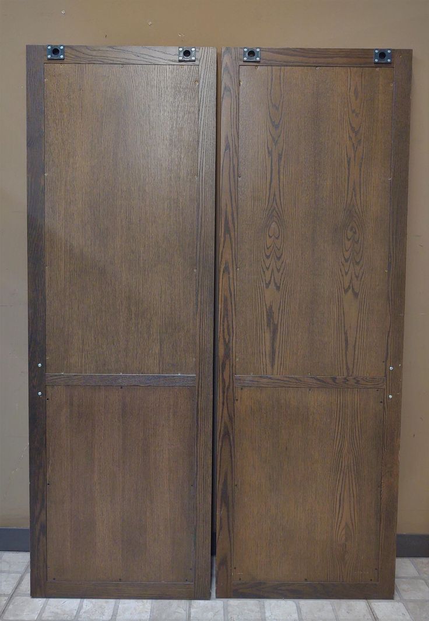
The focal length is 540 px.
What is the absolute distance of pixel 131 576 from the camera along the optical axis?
2045mm

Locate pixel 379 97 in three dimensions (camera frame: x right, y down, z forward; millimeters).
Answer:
(596, -768, 1939)

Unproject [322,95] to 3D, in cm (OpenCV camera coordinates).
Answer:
(39, -77, 193)

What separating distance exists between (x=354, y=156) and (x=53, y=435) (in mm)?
1515

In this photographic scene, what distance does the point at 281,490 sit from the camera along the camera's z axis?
2.03 m

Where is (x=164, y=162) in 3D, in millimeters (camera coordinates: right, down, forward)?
(-181, -535, 1949)

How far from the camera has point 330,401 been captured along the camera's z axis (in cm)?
202

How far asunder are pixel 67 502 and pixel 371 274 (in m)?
1.42

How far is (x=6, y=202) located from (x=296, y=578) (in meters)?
1.93

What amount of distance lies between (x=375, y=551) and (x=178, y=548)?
0.75 meters

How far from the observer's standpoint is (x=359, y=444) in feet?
6.65

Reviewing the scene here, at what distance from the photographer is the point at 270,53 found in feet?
6.31

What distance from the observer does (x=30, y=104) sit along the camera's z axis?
76.0 inches

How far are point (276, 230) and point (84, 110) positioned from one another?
81 cm

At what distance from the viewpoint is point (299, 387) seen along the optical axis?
79.0 inches

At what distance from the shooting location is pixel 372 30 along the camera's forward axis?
7.20 feet

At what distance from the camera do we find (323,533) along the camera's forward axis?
6.68 ft

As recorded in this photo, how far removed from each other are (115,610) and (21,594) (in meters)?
0.39
